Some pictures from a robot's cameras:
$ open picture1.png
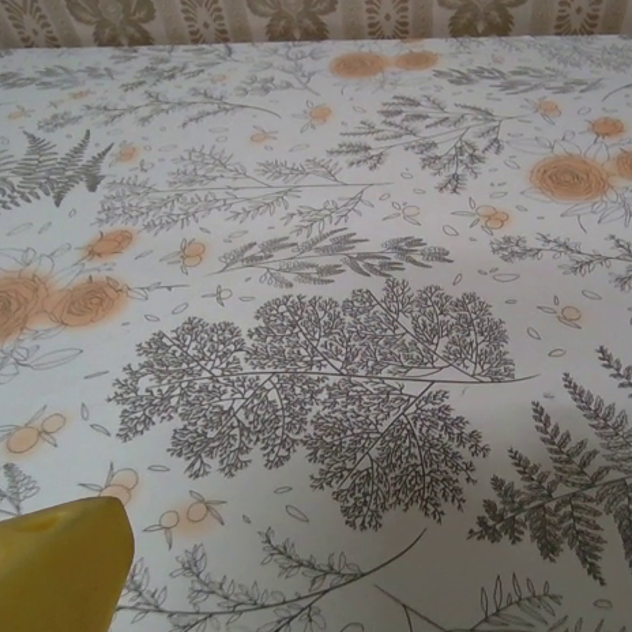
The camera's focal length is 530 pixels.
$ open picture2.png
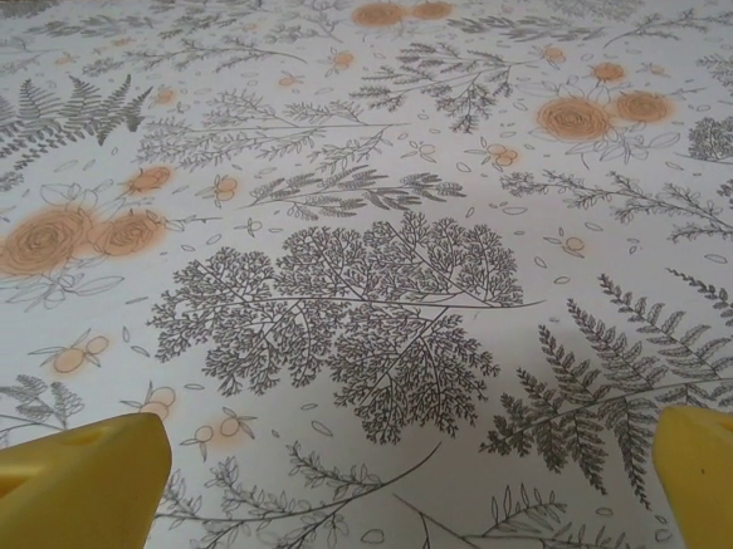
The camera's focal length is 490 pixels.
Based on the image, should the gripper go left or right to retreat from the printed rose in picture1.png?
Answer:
left
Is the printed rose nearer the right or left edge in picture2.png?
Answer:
right
